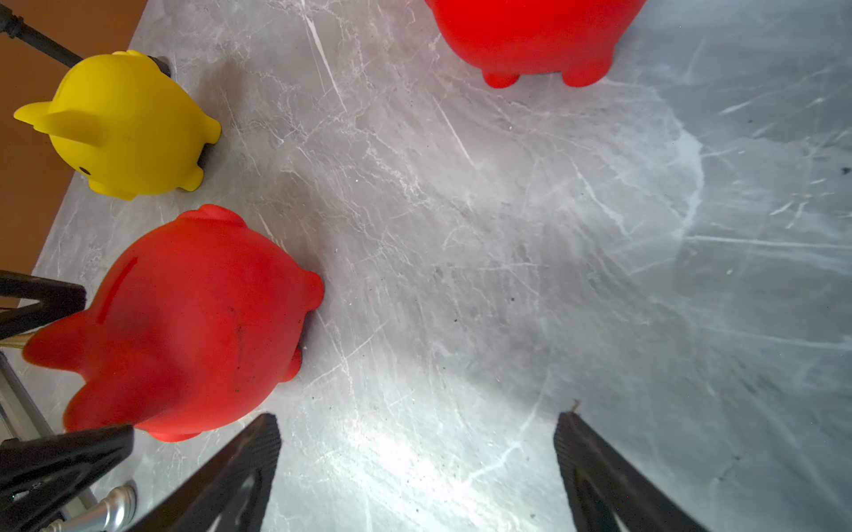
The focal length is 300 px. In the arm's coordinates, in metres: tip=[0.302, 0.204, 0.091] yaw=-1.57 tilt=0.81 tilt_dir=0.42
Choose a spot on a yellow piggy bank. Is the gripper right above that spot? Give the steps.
Yellow piggy bank: pixel (128, 128)
Going straight down, the gripper lands at: (475, 395)
Gap right in the image ≈ -0.265 m
Gap up in the image ≈ 0.186 m
Image right, in the arm's axes = (cos(yaw), sin(yaw)) = (cos(-1.57), sin(-1.57)) = (0.001, -1.000)
Image up, in the arm's axes = (-sin(yaw), cos(yaw)) = (1.000, 0.001)
Move = gap right * image right + gap up * image up = -0.265 * (0.001, -1.000) + 0.186 * (1.000, 0.001) = (0.186, 0.265) m
New position = tip + move = (0.302, 0.204) + (0.186, 0.265) = (0.488, 0.469) m
Distance to move = sqrt(0.186^2 + 0.265^2) = 0.324 m
Lined up (within 0.02 m)? 0.324 >= 0.02, so no
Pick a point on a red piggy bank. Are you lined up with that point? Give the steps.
Red piggy bank: pixel (179, 346)
Going straight down, the gripper lands at: (475, 395)
Gap right in the image ≈ -0.122 m
Gap up in the image ≈ 0.023 m
Image right, in the arm's axes = (cos(yaw), sin(yaw)) = (cos(-1.57), sin(-1.57)) = (0.001, -1.000)
Image up, in the arm's axes = (-sin(yaw), cos(yaw)) = (1.000, 0.001)
Move = gap right * image right + gap up * image up = -0.122 * (0.001, -1.000) + 0.023 * (1.000, 0.001) = (0.023, 0.122) m
New position = tip + move = (0.302, 0.204) + (0.023, 0.122) = (0.325, 0.326) m
Distance to move = sqrt(0.023^2 + 0.122^2) = 0.124 m
Lined up (within 0.02 m)? 0.124 >= 0.02, so no
